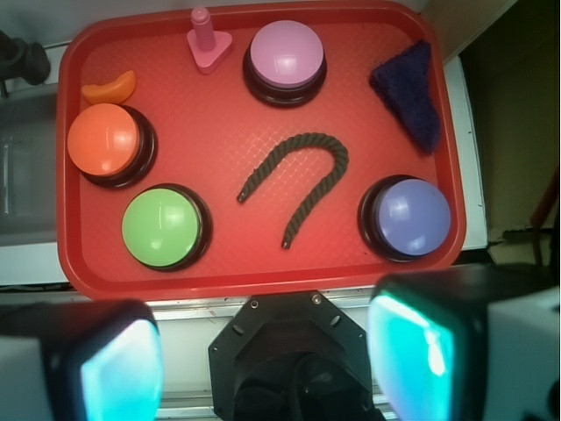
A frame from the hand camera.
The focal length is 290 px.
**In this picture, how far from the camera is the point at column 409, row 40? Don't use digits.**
thirty-one centimetres

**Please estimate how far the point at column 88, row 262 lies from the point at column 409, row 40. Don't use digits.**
forty-three centimetres

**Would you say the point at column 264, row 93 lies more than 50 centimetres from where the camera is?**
no

